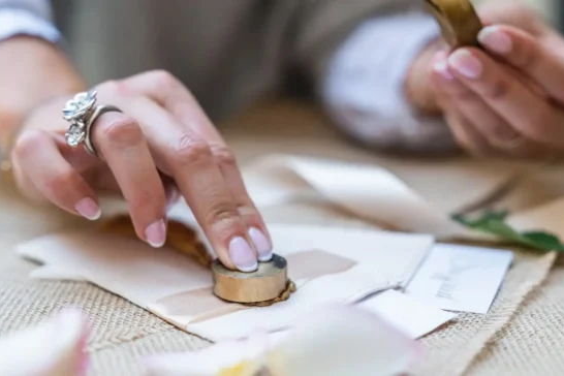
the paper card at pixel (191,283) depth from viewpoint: 43.7 centimeters.
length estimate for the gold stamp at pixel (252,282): 2.6 centimeters.
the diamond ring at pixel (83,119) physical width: 2.2 centimeters.
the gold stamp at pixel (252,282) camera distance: 41.5 centimeters.
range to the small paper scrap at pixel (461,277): 45.0 centimeters.
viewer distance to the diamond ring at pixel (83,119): 45.6 centimeters.
